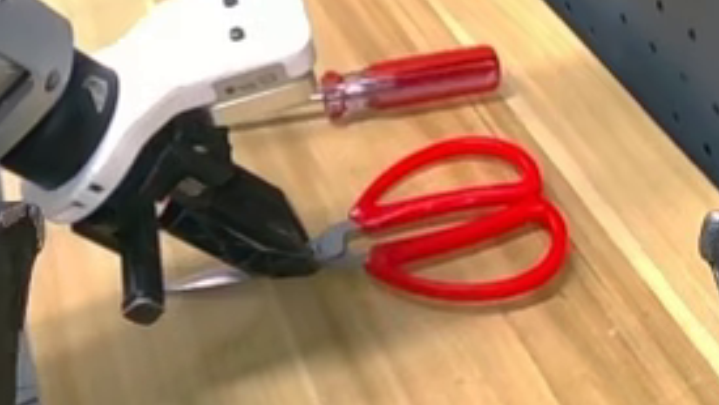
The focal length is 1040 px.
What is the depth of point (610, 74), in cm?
49.5
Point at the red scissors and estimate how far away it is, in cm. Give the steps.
Location: (492, 212)
Opposite edges: (349, 219), (563, 219)
Size in pixels = 563 − 349 = 214 px
Actual size ≈ 8.6 cm
Distance = focal length × actual size / size in pixels = 1040 × 8.6 / 214 = 41.8 cm
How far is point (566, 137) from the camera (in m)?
0.463
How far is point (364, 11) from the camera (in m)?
0.550
